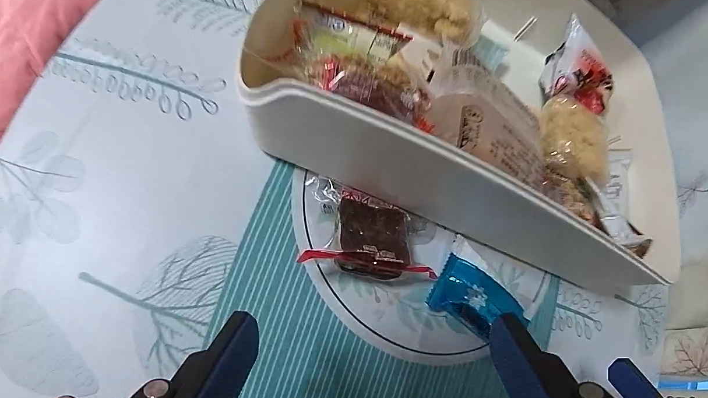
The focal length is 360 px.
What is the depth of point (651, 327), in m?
0.26
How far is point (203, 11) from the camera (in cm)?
22.9
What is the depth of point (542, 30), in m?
0.28
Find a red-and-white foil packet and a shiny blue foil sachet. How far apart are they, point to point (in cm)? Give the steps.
Red-and-white foil packet: pixel (576, 68), depth ≈ 24.8 cm
Shiny blue foil sachet: pixel (471, 301), depth ≈ 19.8 cm
Offset in the image plane ≈ 21.0 cm
Depth offset = 24.8 − 19.8 = 5.0 cm
Total distance = √(offset in the image plane² + depth offset²) = √(21.0² + 5.0²) = 21.6 cm
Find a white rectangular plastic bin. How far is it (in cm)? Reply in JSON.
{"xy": [372, 144], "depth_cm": 14.5}
